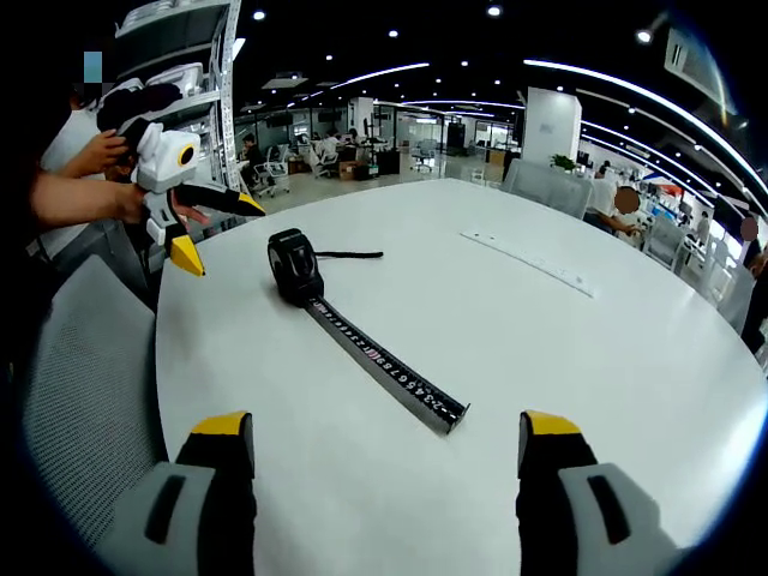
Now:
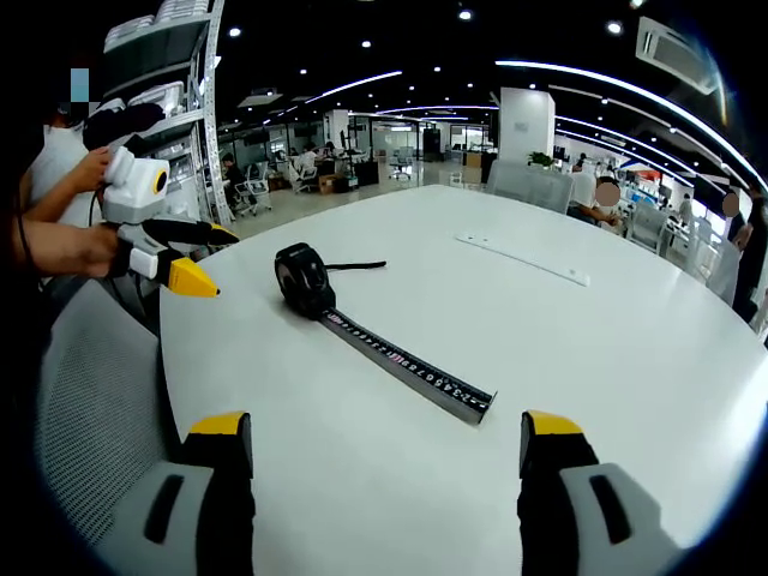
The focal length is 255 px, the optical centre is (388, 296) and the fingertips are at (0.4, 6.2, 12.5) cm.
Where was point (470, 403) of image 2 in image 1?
[440, 412]
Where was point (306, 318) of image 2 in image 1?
[292, 305]
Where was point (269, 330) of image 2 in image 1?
[255, 314]
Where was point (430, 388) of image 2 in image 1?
[401, 390]
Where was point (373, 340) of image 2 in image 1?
[353, 332]
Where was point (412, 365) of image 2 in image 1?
[387, 363]
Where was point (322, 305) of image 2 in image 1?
[310, 292]
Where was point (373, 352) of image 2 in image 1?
[352, 345]
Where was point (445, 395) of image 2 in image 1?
[415, 400]
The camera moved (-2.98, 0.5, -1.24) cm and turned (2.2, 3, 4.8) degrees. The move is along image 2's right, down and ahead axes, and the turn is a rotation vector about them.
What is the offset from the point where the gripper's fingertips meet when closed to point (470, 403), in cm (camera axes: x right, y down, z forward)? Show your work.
Same point in image 1: (440, 412)
Lens distortion: too large to triangulate
Estimated depth: about 19.0 cm
Right of the camera: about 6.8 cm
Down from the camera: about 8.9 cm
Offset = (right, down, depth) - fingertips = (6.8, 8.9, 19.0) - (0.4, 6.2, 12.5) = (6.4, 2.7, 6.5) cm
Would closing now pinch that exact spot? no
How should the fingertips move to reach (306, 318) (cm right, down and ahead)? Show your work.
Same point in image 1: (292, 305)
Lens distortion: too large to triangulate
Estimated depth: about 31.8 cm
Right of the camera: about -10.6 cm
Down from the camera: about 2.9 cm
Offset = (right, down, depth) - fingertips = (-10.6, 2.9, 31.8) - (0.4, 6.2, 12.5) = (-11.0, -3.3, 19.3) cm
Would closing now pinch that exact spot? no
